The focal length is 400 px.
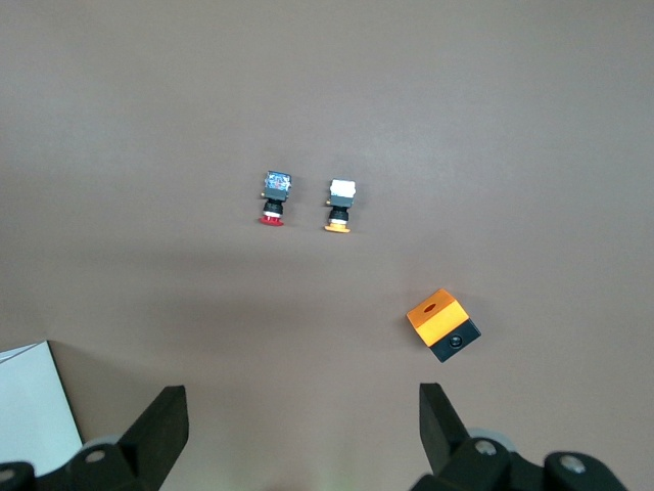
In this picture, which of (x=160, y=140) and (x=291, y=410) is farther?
(x=291, y=410)

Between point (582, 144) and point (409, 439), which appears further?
point (409, 439)

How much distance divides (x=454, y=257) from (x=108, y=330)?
1.864 feet

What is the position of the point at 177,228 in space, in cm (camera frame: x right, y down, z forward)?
(-23.8, -2.9, 61.7)

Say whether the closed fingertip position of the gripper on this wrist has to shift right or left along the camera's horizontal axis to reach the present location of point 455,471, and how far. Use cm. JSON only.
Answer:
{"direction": "right", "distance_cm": 4.2}

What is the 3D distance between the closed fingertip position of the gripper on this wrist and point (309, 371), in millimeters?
506

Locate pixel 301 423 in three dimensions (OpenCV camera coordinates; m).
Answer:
(-0.046, 0.297, 0.662)

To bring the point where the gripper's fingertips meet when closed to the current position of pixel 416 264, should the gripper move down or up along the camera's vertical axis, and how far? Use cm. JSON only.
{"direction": "up", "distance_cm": 3.3}

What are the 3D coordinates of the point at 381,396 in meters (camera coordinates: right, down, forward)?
(0.086, 0.247, 0.653)

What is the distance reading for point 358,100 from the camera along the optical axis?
58.7cm

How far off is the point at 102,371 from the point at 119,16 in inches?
21.77

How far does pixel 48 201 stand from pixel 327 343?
0.49 meters

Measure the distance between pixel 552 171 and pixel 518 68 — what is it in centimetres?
16.2

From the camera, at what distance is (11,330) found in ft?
2.10

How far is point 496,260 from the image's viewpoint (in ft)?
2.03

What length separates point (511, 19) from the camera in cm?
56.9

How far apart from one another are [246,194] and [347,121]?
0.19 meters

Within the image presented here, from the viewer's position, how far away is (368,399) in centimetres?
65.4

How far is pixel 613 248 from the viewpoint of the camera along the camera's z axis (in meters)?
0.61

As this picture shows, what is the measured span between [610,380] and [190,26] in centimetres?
86.1

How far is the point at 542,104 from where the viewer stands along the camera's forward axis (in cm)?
58.6

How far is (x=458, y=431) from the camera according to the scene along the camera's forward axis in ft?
0.38

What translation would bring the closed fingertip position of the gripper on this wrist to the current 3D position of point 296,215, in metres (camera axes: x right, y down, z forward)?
(-0.040, -0.109, 0.449)

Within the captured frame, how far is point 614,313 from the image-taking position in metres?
0.63
